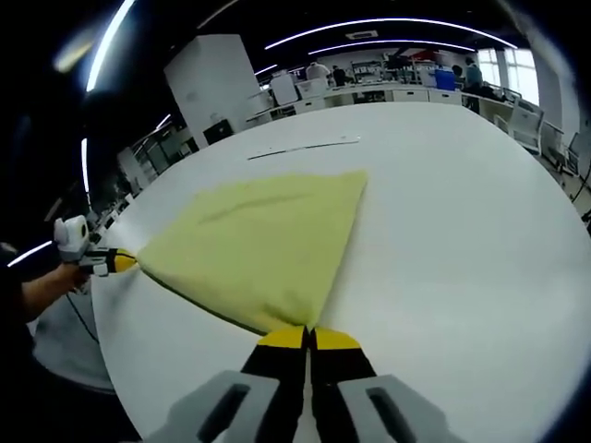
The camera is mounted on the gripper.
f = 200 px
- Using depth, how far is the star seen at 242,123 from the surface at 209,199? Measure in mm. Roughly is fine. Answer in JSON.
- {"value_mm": null}
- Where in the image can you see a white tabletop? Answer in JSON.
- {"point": [462, 231]}
